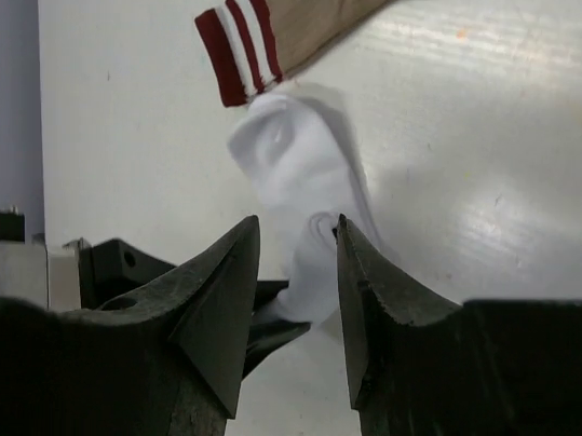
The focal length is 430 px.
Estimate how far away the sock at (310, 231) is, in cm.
26.1
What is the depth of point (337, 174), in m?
0.258
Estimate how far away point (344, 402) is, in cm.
27.8
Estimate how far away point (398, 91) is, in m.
0.223
